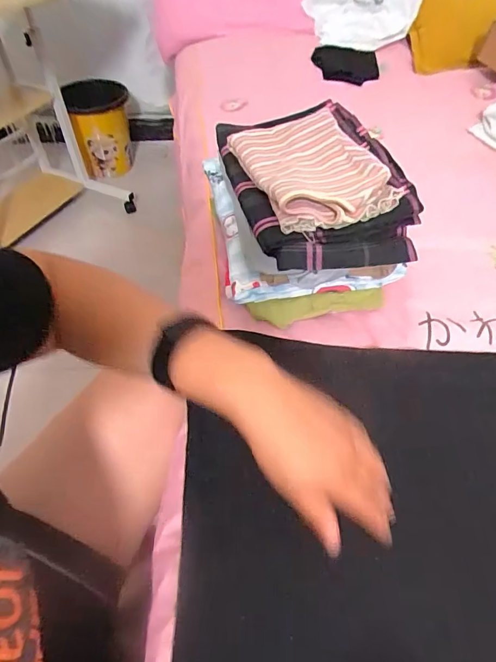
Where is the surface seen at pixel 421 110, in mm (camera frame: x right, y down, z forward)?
(409, -518, 983)

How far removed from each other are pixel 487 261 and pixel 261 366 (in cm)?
49.8

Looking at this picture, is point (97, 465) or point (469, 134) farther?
point (469, 134)

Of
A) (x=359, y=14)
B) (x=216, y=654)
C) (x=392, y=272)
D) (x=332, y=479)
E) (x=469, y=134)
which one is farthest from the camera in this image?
(x=359, y=14)

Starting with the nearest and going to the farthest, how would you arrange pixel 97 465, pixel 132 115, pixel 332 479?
pixel 332 479 → pixel 97 465 → pixel 132 115

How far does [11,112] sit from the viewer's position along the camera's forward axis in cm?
136.5

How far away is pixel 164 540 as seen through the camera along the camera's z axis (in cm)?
40.5

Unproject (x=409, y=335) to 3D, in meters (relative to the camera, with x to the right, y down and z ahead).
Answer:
(0.206, 0.006, 0.533)

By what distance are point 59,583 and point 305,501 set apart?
1.047ft

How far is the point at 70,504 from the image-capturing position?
44.0 centimetres

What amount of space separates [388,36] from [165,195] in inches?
32.03

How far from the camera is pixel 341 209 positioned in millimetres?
448

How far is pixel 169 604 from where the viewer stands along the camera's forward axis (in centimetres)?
37.0

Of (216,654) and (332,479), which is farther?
(216,654)

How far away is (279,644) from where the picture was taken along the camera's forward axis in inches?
13.66

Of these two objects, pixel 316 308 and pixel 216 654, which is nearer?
pixel 216 654

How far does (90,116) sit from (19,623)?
1.54 metres

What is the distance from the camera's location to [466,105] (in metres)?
0.95

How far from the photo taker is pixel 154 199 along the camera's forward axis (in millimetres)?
1512

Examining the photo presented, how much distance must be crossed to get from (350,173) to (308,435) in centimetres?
31.8

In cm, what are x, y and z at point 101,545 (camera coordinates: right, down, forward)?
(-15.0, 22.1, 43.0)

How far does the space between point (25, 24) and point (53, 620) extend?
139.3 centimetres

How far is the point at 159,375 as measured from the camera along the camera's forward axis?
34.4cm
